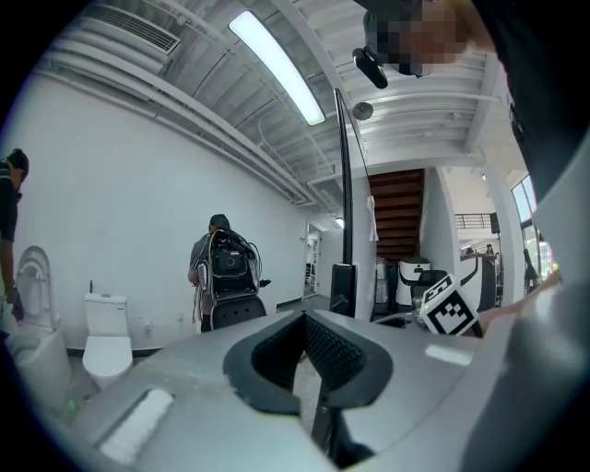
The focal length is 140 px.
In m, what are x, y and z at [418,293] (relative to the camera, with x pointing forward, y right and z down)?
(1.191, 1.316, 0.604)

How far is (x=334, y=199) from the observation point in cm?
309.2

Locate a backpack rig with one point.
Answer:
(216,268)

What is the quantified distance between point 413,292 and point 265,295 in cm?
226.1

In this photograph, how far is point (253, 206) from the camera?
89.37 inches

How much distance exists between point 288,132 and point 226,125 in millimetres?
826

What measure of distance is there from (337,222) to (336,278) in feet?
13.179

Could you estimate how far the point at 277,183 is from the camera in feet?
8.411

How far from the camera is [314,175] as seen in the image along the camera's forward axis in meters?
2.482

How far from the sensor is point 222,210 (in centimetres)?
183.2

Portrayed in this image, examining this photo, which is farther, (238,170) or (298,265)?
(298,265)

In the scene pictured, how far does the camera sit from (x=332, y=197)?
3029 mm

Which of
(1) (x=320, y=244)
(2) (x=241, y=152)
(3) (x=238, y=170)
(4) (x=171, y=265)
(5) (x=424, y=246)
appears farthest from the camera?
(1) (x=320, y=244)

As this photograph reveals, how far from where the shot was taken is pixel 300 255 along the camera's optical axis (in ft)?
10.885

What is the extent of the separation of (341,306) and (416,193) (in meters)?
2.888

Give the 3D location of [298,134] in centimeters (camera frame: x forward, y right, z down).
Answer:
(166.9, -0.3, -146.4)

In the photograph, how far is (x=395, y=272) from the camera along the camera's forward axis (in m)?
2.387

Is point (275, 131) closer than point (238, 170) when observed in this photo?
Yes
